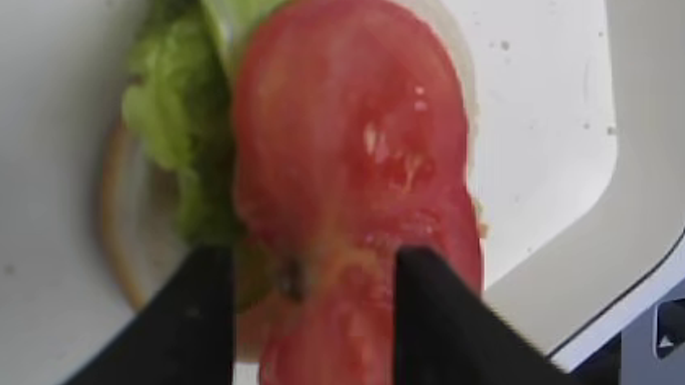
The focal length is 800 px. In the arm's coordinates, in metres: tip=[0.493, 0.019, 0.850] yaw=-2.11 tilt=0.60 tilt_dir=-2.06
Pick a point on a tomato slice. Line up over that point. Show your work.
Tomato slice: at (349, 178)
Where the gripper would land: (260, 262)
Gap right in the picture ≈ 0.012 m
Gap up in the picture ≈ 0.014 m
Picture right, in the arm's axes = (cos(yaw), sin(yaw)) = (cos(-2.11), sin(-2.11)) = (-0.513, -0.858)
Picture up, in the arm's axes = (-sin(yaw), cos(yaw)) = (0.858, -0.513)
Move = gap right * picture right + gap up * picture up = 0.012 * (-0.513, -0.858) + 0.014 * (0.858, -0.513) = (0.006, -0.017) m
New position = tip + move = (0.493, 0.019) + (0.006, -0.017) = (0.499, 0.002) m
Length of the move = sqrt(0.006^2 + (-0.017)^2) = 0.018 m
Lined up already (within 0.02 m)? 0.018 < 0.02, so yes
